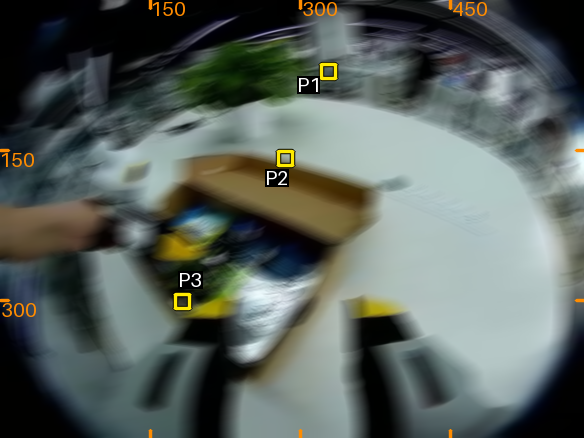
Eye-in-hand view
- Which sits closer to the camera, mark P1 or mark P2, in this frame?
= mark P2
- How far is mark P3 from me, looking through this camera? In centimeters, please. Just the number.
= 17.9
